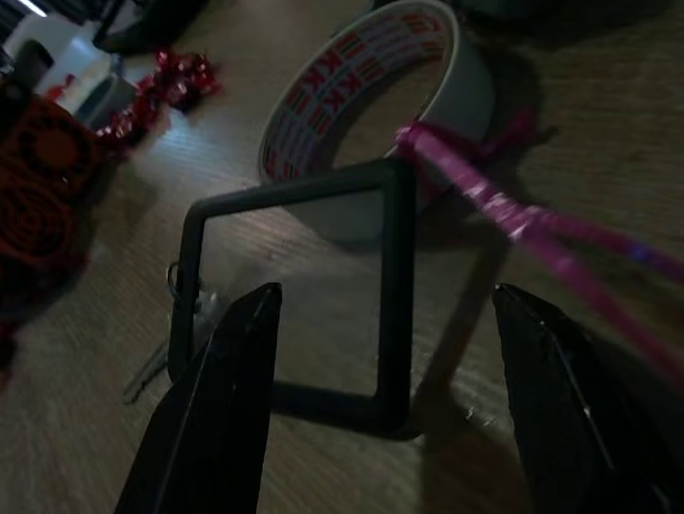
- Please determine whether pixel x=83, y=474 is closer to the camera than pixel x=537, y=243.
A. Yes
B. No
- B. No
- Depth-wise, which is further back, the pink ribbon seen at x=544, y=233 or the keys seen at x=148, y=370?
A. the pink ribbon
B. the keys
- B. the keys
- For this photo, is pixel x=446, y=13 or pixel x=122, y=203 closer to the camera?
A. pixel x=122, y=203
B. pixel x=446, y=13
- B. pixel x=446, y=13
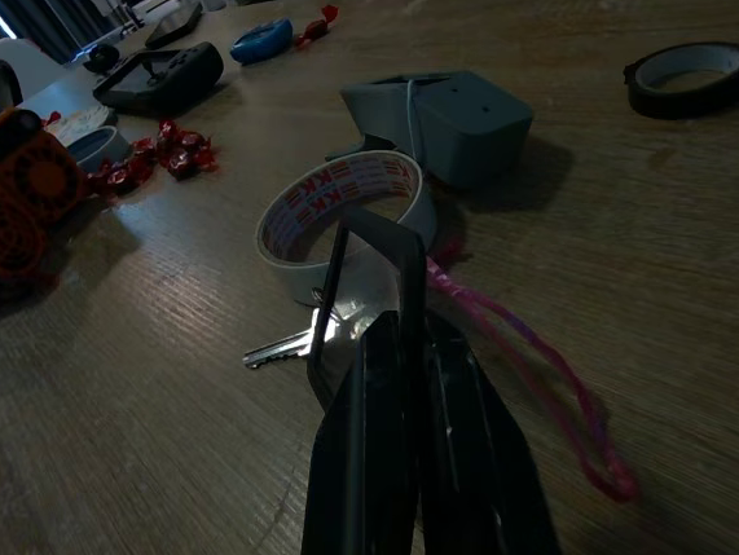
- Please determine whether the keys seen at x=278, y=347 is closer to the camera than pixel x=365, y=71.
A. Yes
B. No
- A. Yes
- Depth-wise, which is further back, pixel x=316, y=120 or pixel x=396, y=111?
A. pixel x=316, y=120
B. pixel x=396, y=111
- A. pixel x=316, y=120
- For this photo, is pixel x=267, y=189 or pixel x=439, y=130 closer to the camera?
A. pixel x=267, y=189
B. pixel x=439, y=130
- B. pixel x=439, y=130
